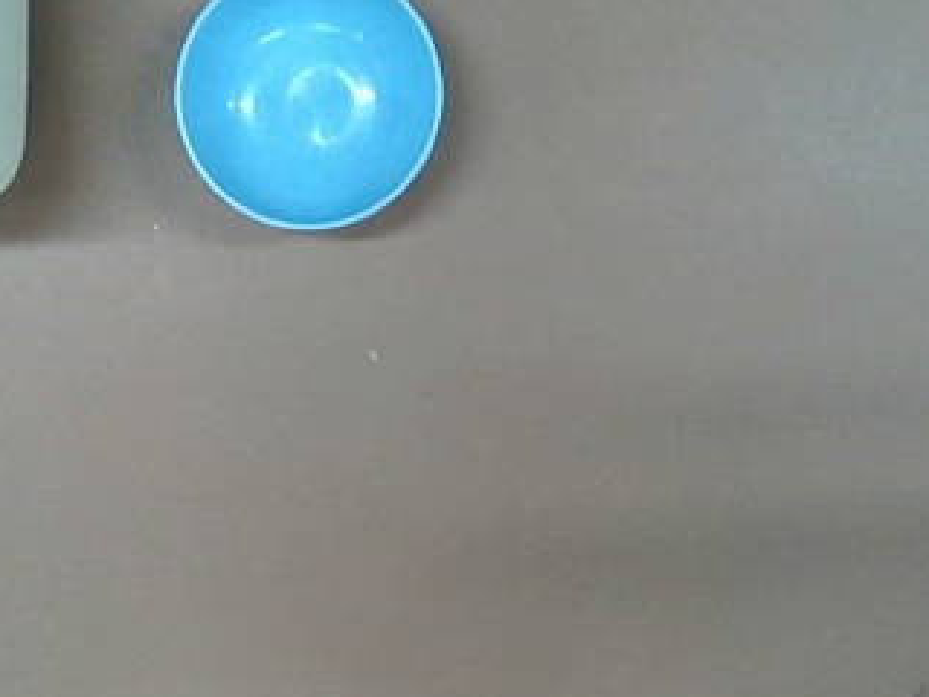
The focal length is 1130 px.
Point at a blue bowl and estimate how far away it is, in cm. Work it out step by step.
Pixel: (306, 79)
Edges: (182, 136), (436, 52)
Span in the image = sqrt((436 - 182)**2 + (136 - 52)**2) = 268 px
Physical span ~ 13.8 cm
Depth = focal length * physical span / span in the image = 1130 * 13.8 / 268 = 58.2 cm
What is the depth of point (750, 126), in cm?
61.6
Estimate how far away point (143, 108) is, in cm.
62.3
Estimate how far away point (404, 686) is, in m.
0.651
